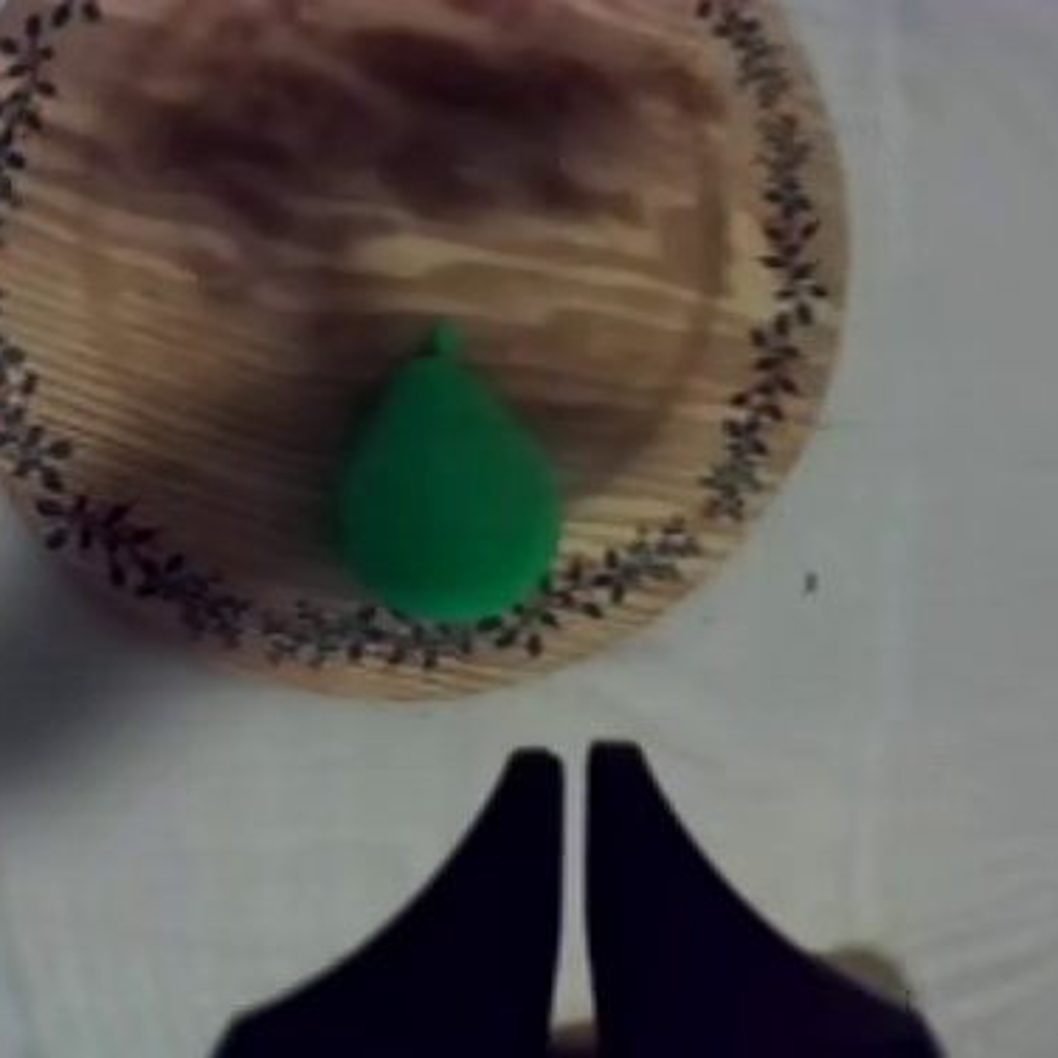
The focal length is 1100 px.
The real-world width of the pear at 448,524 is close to 6.2 centimeters.
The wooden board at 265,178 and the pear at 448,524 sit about 12.5 centimeters from each other.
